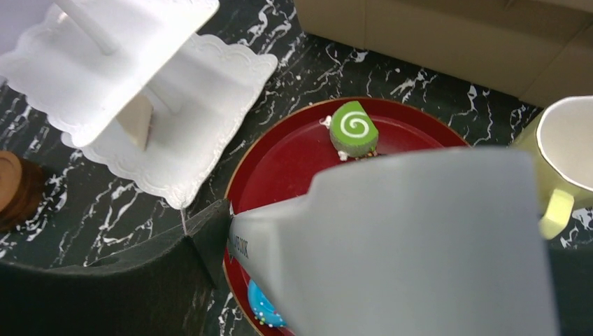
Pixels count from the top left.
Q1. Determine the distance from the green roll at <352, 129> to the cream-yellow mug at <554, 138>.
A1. It's about 180 millimetres.

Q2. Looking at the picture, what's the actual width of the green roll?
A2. Probably around 51 millimetres.

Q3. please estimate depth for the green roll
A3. That's 348 millimetres.

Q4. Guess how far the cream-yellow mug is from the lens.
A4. Approximately 239 millimetres.

